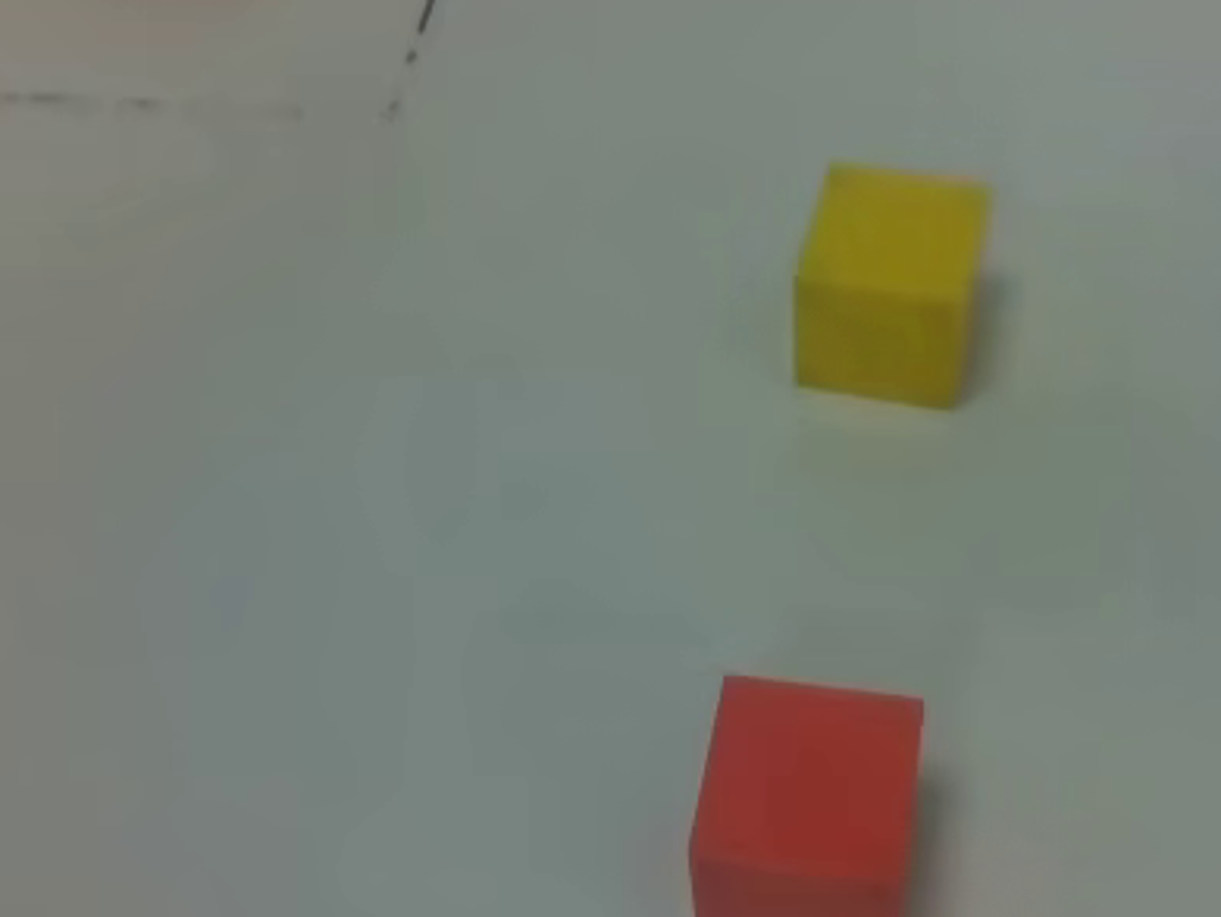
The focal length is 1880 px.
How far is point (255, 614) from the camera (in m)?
0.434
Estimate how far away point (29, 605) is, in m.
0.438
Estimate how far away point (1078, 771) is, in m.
0.401
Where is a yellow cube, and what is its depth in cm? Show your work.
Position in the image: (887, 286)
Edge pixels: (871, 397), (903, 174)
Span in pixels = sqrt((903 - 871)**2 + (397 - 174)**2) = 225 px
Physical span ~ 5.4 cm
Distance from the camera = focal length * physical span / span in pixels = 1880 * 5.4 / 225 = 45.1 cm
